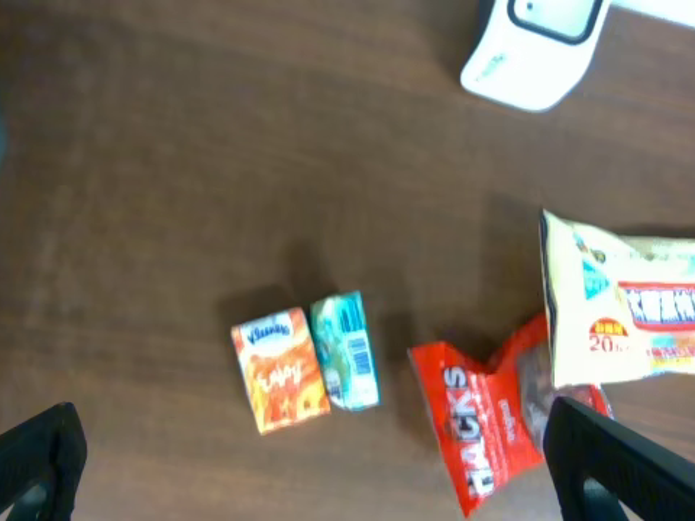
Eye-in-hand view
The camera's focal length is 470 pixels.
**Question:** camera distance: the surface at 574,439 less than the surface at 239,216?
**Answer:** yes

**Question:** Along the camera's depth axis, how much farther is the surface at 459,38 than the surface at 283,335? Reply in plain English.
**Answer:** About 10.3 centimeters.

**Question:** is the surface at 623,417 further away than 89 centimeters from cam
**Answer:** no

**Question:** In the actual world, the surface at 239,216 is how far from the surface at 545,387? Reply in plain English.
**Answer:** About 26.4 centimeters.

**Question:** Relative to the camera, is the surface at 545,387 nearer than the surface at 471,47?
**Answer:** yes

